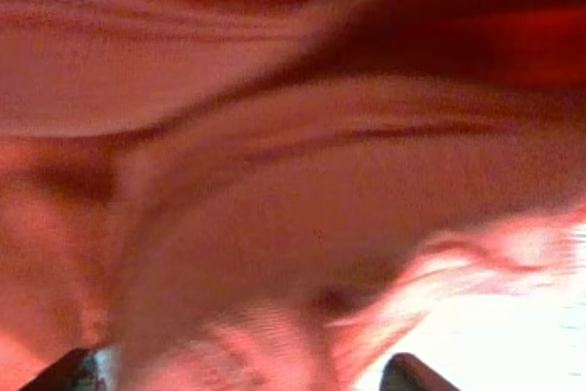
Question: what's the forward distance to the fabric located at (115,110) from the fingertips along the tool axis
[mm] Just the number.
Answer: 57

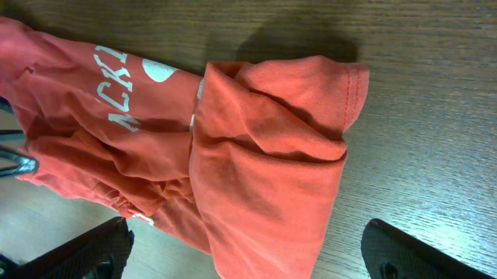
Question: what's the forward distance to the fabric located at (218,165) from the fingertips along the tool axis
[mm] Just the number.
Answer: 91

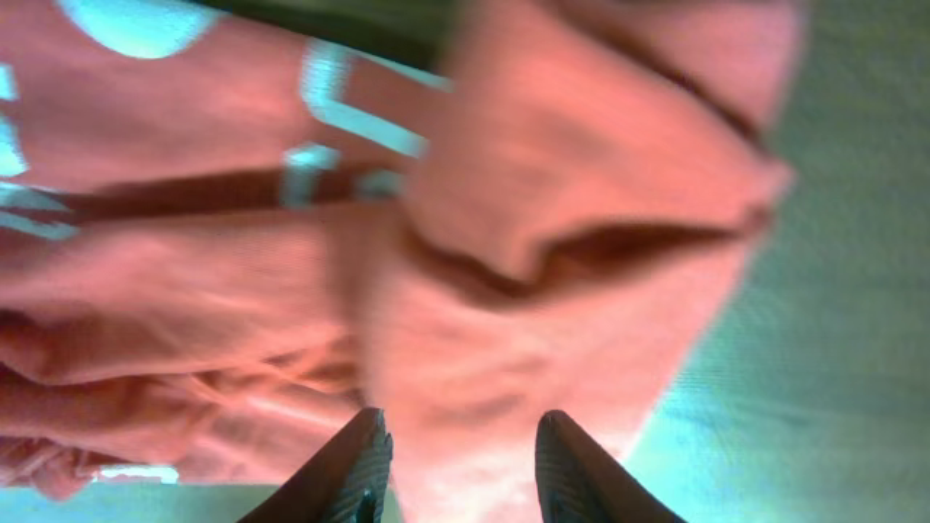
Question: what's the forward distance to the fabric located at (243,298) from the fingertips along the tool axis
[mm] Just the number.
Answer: 72

